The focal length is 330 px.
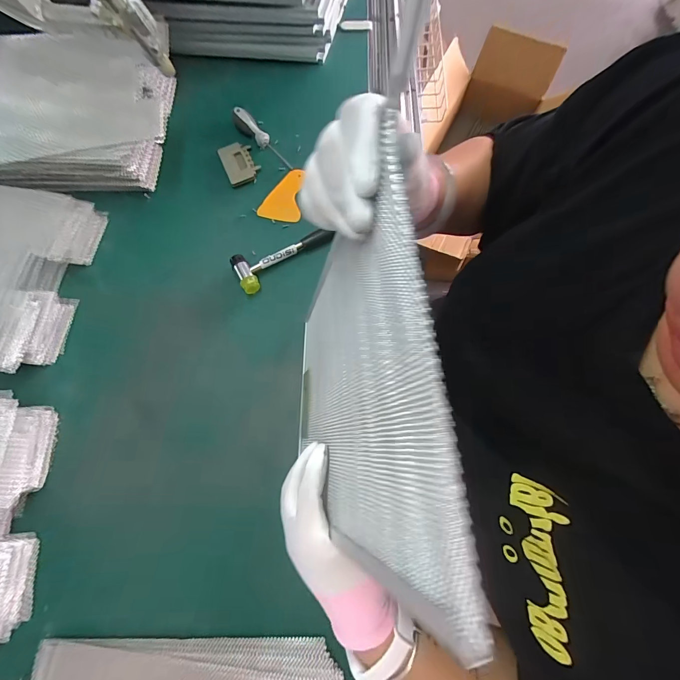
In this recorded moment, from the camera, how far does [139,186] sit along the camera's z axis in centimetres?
55.8

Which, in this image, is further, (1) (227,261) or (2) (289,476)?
(1) (227,261)

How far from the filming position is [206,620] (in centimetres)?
39.0

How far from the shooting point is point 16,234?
48.3 cm

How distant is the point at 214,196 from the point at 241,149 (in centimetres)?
9.8

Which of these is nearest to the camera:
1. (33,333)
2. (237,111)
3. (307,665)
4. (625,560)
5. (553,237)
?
(625,560)

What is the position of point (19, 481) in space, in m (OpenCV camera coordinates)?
(-0.404, 0.178, 0.421)

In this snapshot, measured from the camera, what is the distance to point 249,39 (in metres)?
0.606

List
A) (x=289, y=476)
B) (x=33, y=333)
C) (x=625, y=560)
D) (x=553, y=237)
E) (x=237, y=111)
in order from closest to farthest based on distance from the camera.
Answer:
(x=625, y=560) → (x=553, y=237) → (x=289, y=476) → (x=33, y=333) → (x=237, y=111)

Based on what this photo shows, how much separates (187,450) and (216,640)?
21.6cm

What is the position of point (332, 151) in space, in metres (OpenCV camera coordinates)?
(-0.004, -0.109, 0.194)

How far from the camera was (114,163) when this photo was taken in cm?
50.0

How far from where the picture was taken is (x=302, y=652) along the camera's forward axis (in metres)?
0.377

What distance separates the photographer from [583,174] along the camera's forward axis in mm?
239

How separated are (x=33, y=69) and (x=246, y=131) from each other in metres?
0.336

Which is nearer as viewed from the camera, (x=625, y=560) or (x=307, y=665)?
(x=625, y=560)

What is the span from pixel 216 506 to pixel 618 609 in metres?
0.393

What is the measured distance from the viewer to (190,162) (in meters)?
0.581

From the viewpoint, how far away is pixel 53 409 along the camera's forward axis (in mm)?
469

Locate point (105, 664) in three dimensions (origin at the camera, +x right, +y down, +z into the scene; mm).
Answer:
(-264, 366, 376)

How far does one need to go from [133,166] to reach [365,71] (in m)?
0.541

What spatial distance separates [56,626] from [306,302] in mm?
499

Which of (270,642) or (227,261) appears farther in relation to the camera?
(227,261)
